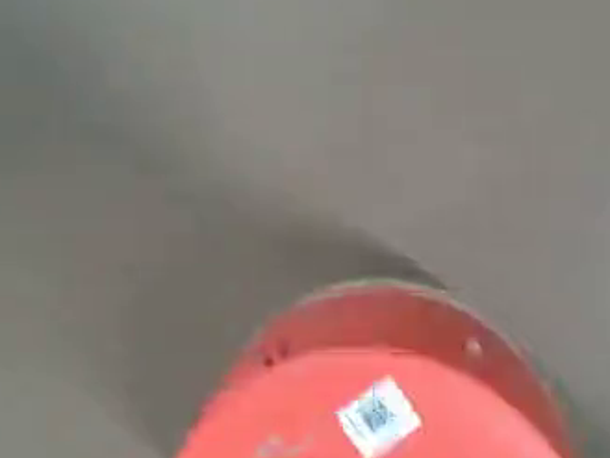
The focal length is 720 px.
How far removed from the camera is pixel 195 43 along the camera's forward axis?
449 mm

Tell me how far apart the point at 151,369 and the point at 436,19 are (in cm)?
28.1

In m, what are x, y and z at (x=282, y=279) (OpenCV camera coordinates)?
(-0.013, 0.032, 0.453)

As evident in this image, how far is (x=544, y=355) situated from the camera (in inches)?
16.87

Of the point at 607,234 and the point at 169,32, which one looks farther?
the point at 169,32

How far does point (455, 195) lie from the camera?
0.430m

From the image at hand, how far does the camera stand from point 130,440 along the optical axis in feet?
1.580

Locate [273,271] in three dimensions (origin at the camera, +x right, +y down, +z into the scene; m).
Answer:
(-0.018, 0.027, 0.454)

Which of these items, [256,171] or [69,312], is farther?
[69,312]

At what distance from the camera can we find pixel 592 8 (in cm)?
40.6

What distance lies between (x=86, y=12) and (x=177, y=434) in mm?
268

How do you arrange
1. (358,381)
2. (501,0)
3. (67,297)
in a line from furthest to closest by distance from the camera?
(67,297) > (501,0) > (358,381)

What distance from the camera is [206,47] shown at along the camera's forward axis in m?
0.448

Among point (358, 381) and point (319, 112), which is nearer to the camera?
point (358, 381)

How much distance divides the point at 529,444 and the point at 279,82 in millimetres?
269

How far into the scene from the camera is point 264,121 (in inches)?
17.57

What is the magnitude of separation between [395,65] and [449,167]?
0.223 feet

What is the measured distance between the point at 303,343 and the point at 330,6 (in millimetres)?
231

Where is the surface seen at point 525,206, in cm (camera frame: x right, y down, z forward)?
(13.3, -1.4, 42.3)

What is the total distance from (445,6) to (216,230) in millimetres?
193

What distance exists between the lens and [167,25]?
1.480 feet

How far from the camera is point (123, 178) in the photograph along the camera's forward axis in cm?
46.5

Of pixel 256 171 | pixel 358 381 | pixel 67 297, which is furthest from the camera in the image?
pixel 67 297
